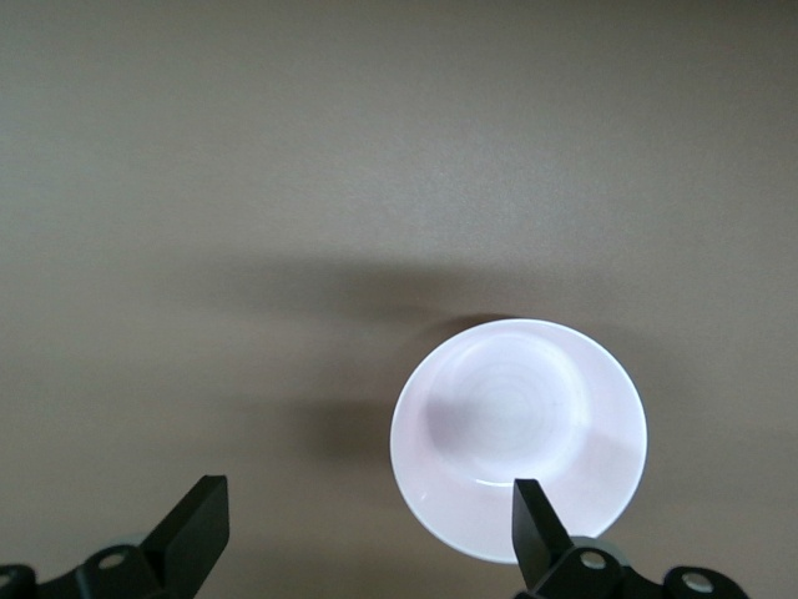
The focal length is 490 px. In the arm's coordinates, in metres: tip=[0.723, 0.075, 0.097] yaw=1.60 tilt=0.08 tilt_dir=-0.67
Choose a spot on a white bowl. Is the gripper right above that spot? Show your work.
White bowl: at (519, 398)
Spot straight below the gripper: (393, 392)
Offset right in the picture ≈ 0.068 m
Offset up in the picture ≈ -0.004 m
Picture right, in the arm's axes = (cos(yaw), sin(yaw)) = (cos(1.60), sin(1.60)) = (-0.029, 1.000)
Picture up, in the arm's axes = (-sin(yaw), cos(yaw)) = (-1.000, -0.029)
Move = offset right * picture right + offset up * picture up = 0.068 * (-0.029, 1.000) + (-0.004) * (-1.000, -0.029) = (0.002, 0.068) m
Goal = tip + move = (0.723, 0.075) + (0.002, 0.068) = (0.725, 0.143) m
Distance to move = sqrt(0.002^2 + 0.068^2) = 0.068 m
Lined up (within 0.02 m)? 0.068 >= 0.02, so no
